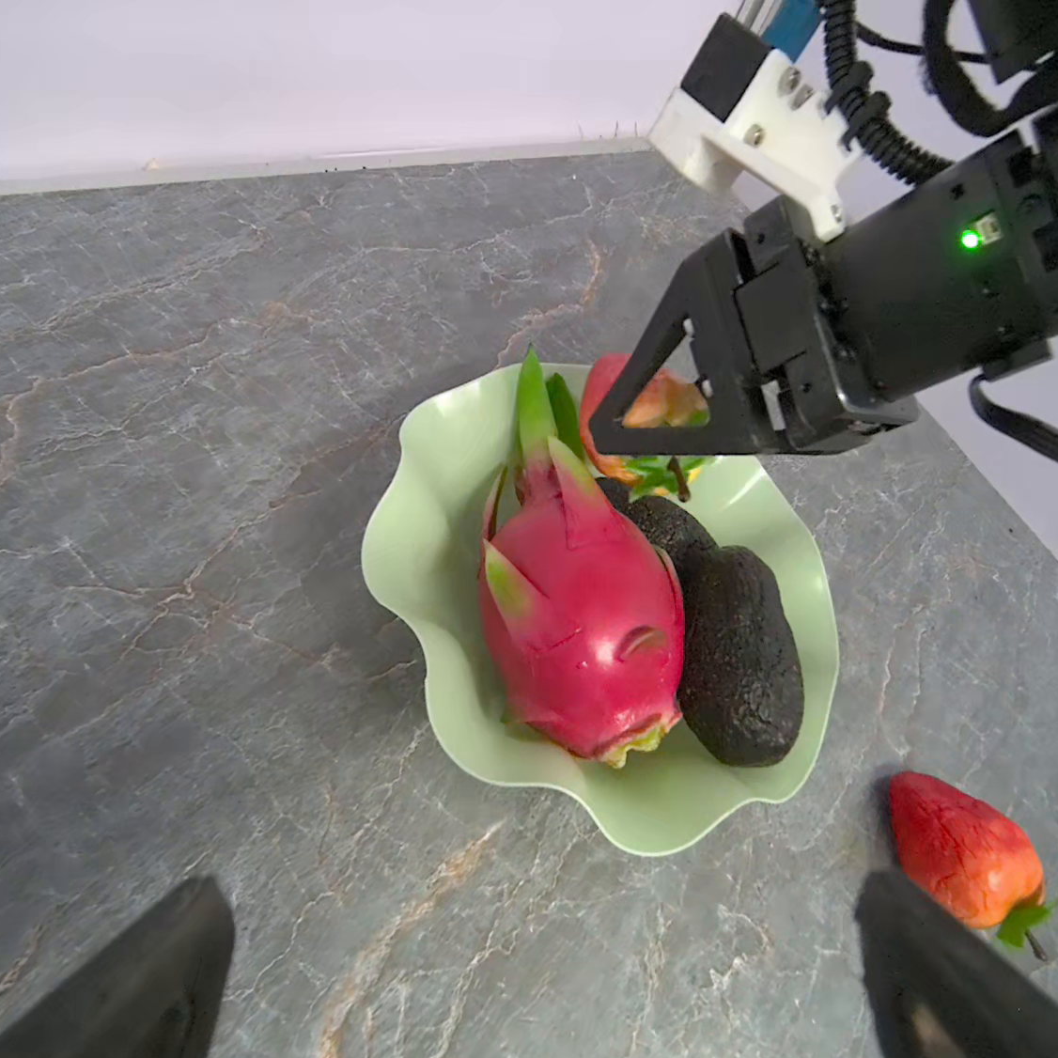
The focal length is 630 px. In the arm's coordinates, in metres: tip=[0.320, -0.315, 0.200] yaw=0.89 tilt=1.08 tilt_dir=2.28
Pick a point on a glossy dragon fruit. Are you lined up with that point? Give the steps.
Glossy dragon fruit: at (578, 627)
Going straight down, the gripper lands at: (370, 973)
Error right in the picture: about 0.054 m
Error up in the picture: about 0.102 m
Picture right, in the arm's axes = (cos(yaw), sin(yaw)) = (cos(0.89), sin(0.89)) = (0.629, 0.777)
Picture up, in the arm's axes = (-sin(yaw), cos(yaw)) = (-0.777, 0.629)
Move = error right * picture right + error up * picture up = 0.054 * (0.629, 0.777) + 0.102 * (-0.777, 0.629) = (-0.045, 0.106) m
Target = tip + move = (0.320, -0.315) + (-0.045, 0.106) = (0.275, -0.209) m
Length of the move = sqrt((-0.045)^2 + 0.106^2) = 0.115 m
Lined up (within 0.02 m)? 0.115 >= 0.02, so no
